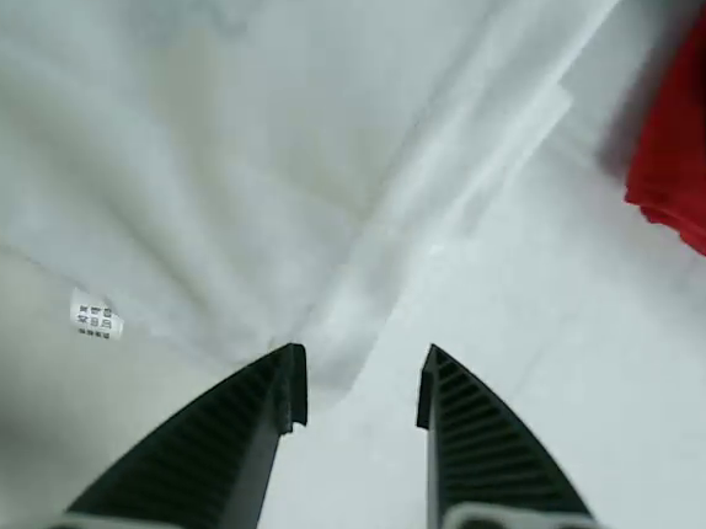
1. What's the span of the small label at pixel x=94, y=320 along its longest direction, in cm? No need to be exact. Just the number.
2
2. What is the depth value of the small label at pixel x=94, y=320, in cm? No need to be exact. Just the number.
18
